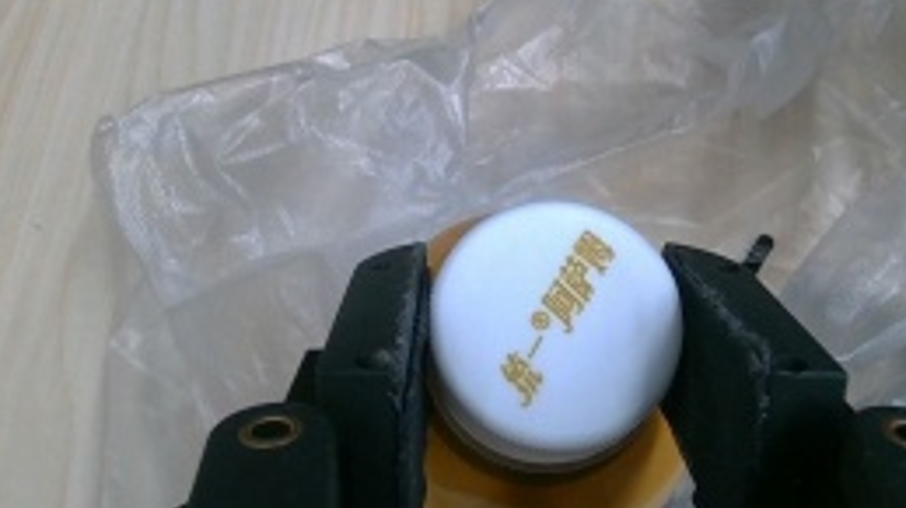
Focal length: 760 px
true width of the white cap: 3.0 centimetres
